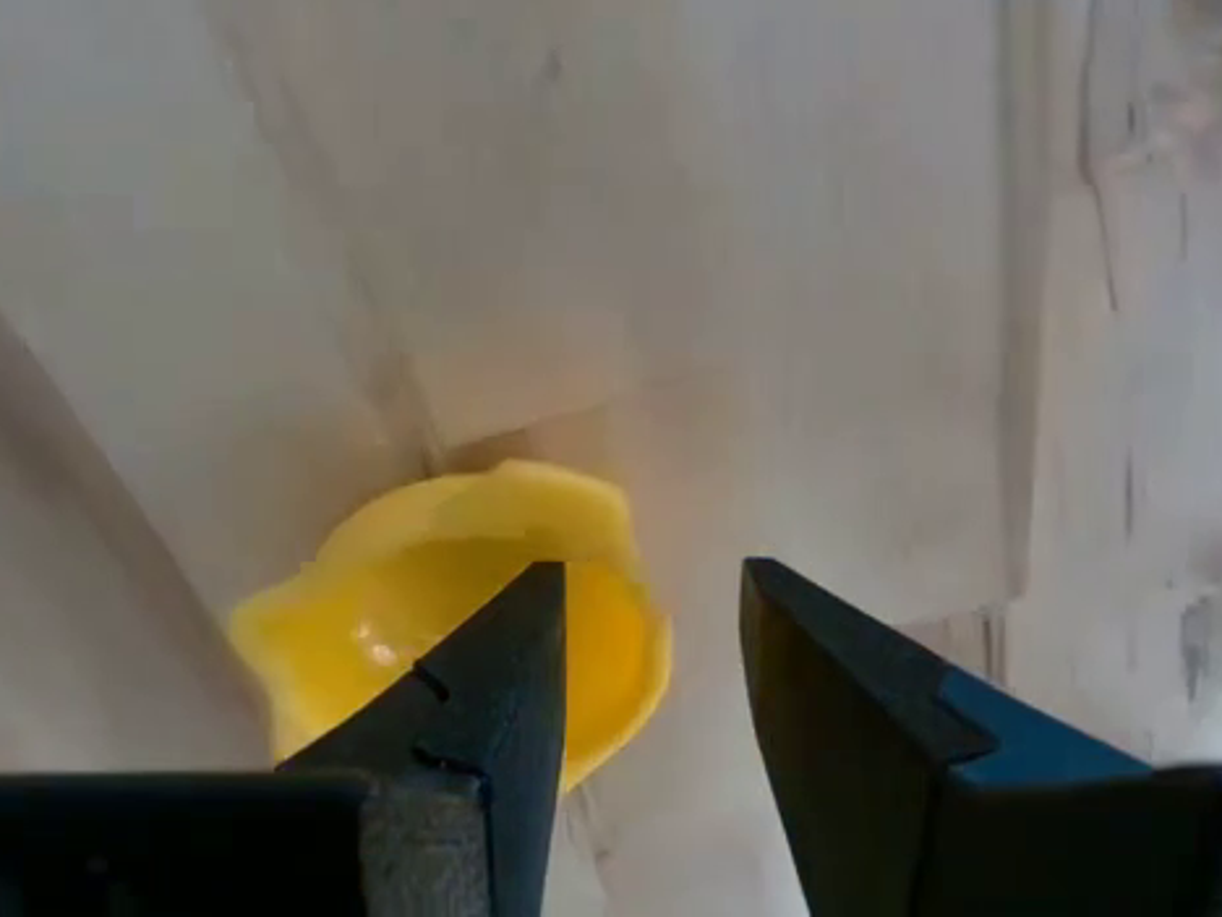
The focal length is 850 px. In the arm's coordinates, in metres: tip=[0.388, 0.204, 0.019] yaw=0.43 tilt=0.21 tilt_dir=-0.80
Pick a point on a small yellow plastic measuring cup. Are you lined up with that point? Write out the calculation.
Small yellow plastic measuring cup: pixel (429, 549)
Going straight down, the gripper lands at: (641, 494)
Error right in the image ≈ -0.030 m
Error up in the image ≈ 0.001 m
Image right, in the arm's axes = (cos(yaw), sin(yaw)) = (cos(0.43), sin(0.43)) = (0.909, 0.417)
Image up, in the arm's axes = (-sin(yaw), cos(yaw)) = (-0.417, 0.909)
Move = error right × image right + error up × image up = -0.030 × (0.909, 0.417) + 0.001 × (-0.417, 0.909) = (-0.028, -0.012) m
New position = tip + move = (0.388, 0.204) + (-0.028, -0.012) = (0.360, 0.192) m
Length of the move = √((-0.028)² + (-0.012)²) = 0.030 m
Lined up (within 0.02 m)? 0.030 ≥ 0.02, so no
